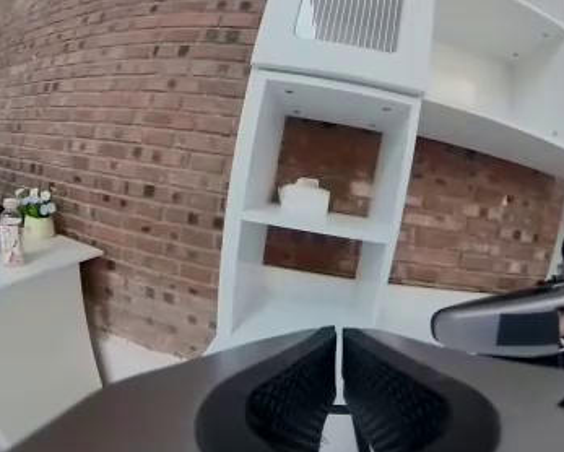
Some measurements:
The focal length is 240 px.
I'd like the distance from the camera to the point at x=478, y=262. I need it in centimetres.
About 66.8 cm from the camera.
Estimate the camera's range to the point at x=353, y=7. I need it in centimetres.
Somewhere near 33.1 cm.
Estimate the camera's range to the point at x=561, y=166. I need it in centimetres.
Around 39.8 cm.
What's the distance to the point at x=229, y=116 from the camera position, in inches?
It's roughly 28.0 in from the lens.
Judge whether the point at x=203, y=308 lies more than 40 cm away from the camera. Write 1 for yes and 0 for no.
1
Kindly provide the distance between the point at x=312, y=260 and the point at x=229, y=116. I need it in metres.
~0.508 m
